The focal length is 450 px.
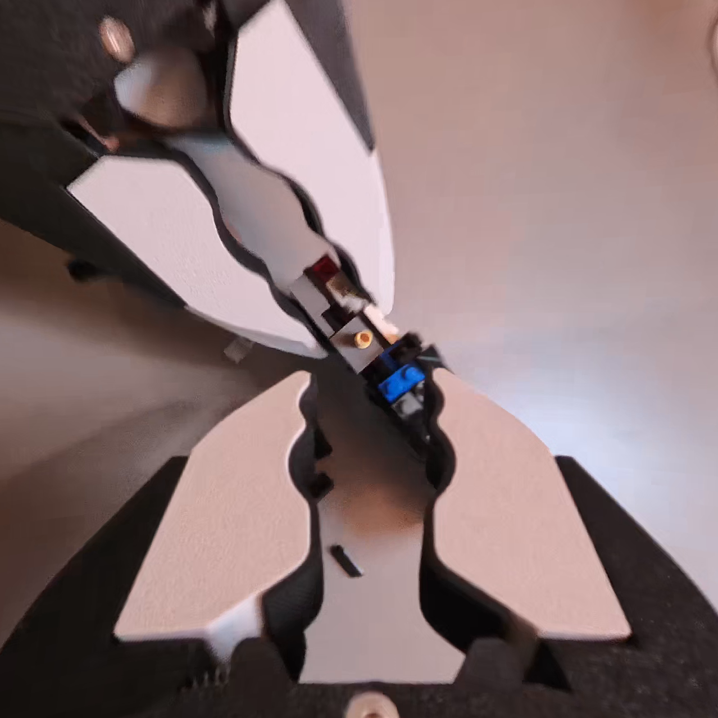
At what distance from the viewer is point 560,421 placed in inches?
9.69

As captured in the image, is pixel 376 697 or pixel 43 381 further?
pixel 43 381

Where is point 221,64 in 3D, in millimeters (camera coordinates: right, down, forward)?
(-35, -75, 127)

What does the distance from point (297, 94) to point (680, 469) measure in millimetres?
281

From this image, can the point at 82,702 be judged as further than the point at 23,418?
No

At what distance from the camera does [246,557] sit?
7.0 cm

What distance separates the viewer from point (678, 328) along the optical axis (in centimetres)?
27.4

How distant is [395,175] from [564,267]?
10.9 centimetres

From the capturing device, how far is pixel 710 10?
0.32 meters

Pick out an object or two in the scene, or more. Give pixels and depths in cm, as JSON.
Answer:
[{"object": "lego assembly", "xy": [378, 362], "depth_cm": 16.3}, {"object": "table", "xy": [592, 216], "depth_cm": 27.3}]

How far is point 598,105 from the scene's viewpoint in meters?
0.29

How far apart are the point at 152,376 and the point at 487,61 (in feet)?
0.81

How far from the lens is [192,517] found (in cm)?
7.8

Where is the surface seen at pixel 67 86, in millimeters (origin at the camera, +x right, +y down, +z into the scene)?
(-64, -59, 109)

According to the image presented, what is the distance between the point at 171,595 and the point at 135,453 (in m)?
0.15

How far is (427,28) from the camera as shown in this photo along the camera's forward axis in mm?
266

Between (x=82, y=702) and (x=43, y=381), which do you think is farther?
(x=43, y=381)

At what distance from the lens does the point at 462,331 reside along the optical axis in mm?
242
